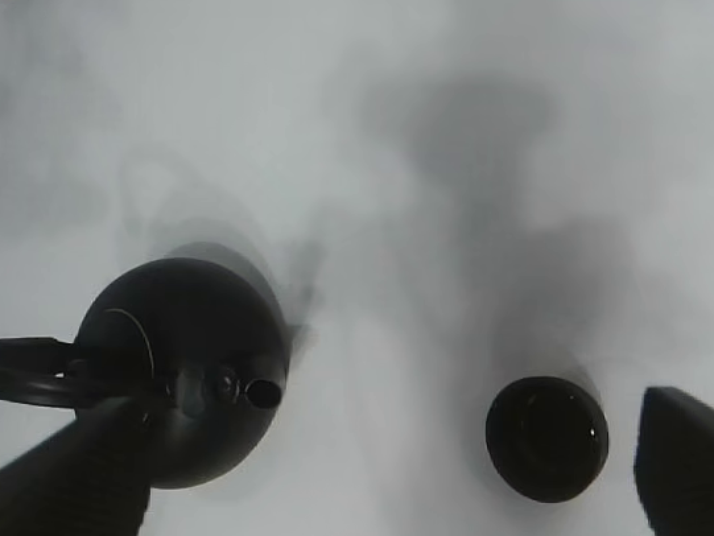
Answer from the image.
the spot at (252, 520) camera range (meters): 0.40
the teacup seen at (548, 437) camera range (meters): 0.29
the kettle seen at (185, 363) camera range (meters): 0.32
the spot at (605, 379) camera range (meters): 0.29
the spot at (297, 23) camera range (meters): 0.40
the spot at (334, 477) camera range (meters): 0.37
